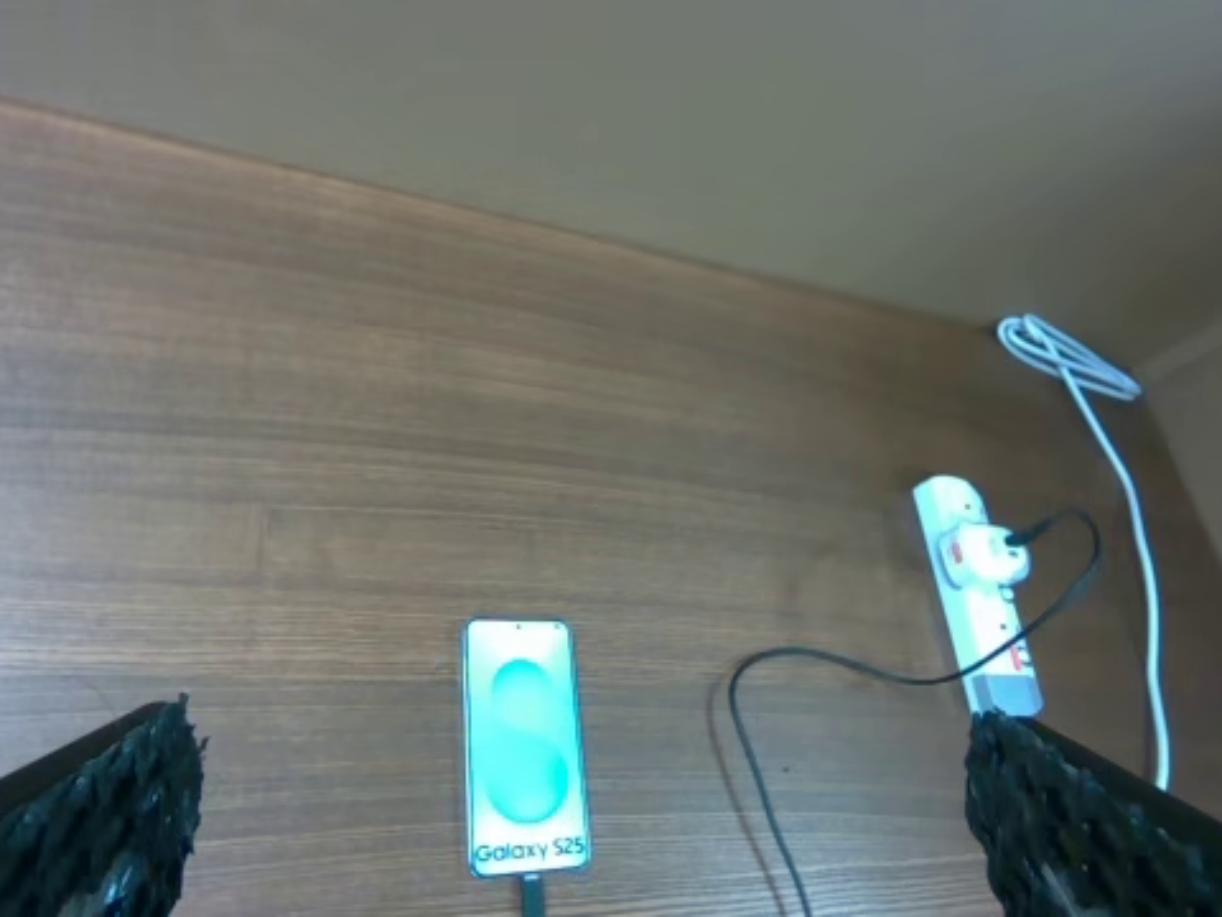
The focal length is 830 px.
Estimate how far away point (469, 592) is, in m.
0.527
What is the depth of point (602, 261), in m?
0.717
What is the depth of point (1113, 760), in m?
0.682
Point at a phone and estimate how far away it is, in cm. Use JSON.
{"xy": [523, 704], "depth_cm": 49.9}
